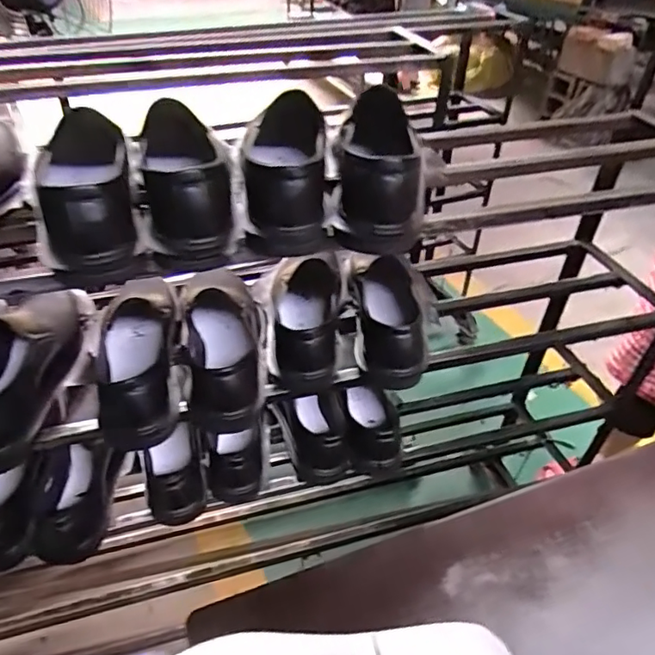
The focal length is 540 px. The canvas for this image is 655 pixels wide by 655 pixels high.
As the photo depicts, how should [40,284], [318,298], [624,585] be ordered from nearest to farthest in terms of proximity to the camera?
[40,284] < [624,585] < [318,298]

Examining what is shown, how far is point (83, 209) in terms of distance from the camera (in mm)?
445

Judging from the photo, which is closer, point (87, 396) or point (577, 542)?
point (577, 542)

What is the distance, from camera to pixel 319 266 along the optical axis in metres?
0.755

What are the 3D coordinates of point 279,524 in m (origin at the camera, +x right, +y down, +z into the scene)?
(-0.130, 0.526, 1.424)

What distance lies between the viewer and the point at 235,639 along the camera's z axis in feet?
1.177

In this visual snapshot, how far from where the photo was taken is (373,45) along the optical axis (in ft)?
3.461

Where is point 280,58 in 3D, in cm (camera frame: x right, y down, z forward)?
(-9.0, -50.3, 101.4)

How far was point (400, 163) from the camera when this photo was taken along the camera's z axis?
493mm

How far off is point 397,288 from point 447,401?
0.869 feet

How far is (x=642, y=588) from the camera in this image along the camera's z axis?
58.9 centimetres

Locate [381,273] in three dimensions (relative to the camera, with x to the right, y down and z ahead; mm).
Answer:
(84, -85, 852)

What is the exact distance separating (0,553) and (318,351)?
52.9cm

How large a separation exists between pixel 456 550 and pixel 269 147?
0.525m

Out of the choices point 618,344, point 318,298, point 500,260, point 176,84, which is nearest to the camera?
point 318,298

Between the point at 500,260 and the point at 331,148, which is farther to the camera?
the point at 500,260

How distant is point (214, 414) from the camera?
0.616 meters

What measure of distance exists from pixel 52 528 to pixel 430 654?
1.797 feet

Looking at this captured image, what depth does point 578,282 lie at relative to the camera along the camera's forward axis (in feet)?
3.118

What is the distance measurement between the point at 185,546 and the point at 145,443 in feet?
2.997

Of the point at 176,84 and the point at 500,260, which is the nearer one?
the point at 176,84

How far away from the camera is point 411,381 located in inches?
28.37

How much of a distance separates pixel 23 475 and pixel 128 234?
0.471 meters
